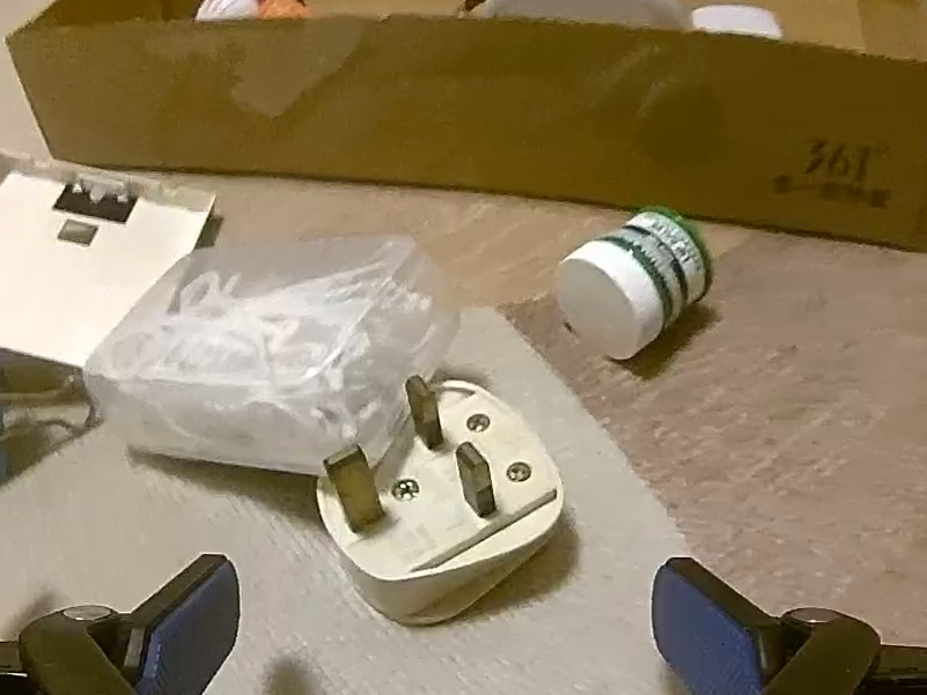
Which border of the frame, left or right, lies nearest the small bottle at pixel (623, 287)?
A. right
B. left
A. right
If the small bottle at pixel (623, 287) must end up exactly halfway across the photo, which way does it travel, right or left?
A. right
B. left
B. left
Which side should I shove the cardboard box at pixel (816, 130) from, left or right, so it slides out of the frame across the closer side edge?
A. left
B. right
A. left
